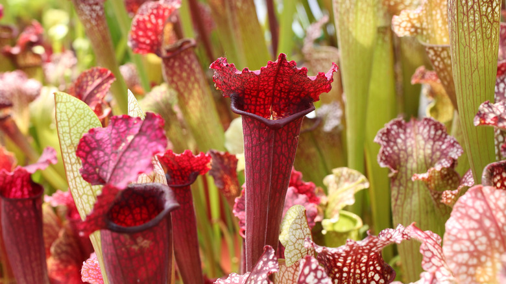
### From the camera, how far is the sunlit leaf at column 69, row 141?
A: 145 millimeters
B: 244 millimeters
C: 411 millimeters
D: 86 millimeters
C: 411 millimeters

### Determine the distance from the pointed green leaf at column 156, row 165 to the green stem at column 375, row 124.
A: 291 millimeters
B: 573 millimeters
A: 291 millimeters

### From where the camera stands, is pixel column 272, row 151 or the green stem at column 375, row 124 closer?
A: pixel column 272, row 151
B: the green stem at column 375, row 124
A: pixel column 272, row 151

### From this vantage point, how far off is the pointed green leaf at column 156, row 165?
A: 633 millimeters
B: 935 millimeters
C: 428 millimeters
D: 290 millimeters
C: 428 millimeters

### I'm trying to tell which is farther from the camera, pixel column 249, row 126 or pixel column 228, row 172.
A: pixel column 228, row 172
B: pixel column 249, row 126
A: pixel column 228, row 172

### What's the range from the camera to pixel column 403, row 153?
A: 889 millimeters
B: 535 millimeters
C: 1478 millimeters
B: 535 millimeters

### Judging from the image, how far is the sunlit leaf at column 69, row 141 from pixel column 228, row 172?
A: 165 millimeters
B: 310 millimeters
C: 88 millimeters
A: 165 millimeters

